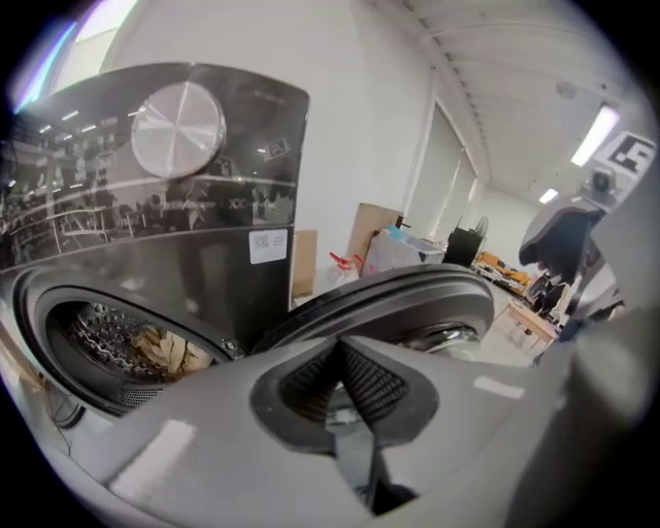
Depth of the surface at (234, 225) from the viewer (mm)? ~112 millimeters
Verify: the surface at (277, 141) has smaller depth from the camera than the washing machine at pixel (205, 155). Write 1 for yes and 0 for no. 0
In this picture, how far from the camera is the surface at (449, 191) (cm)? ~222.5 centimeters
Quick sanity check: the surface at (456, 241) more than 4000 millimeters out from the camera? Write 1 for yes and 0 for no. 0
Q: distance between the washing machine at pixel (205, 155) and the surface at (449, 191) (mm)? ~3267 millimeters
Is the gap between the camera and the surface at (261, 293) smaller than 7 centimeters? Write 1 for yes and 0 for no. 0
